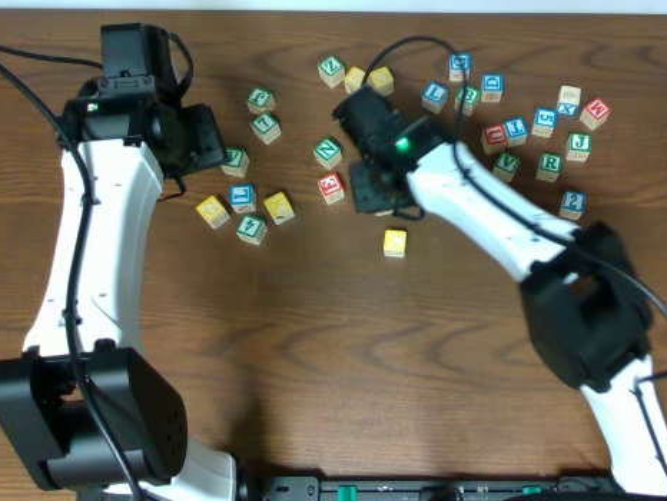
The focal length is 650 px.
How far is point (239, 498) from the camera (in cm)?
68.7
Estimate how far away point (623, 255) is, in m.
0.534
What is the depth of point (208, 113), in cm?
70.8
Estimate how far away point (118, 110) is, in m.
0.525
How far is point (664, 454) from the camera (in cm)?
64.6
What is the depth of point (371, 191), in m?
0.832
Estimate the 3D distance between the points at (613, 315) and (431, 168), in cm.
21.6
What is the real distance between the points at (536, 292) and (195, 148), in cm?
40.3
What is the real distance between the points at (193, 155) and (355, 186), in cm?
20.8
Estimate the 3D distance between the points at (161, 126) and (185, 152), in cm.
12.3
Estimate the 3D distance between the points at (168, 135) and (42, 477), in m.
0.279
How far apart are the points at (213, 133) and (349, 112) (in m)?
0.150
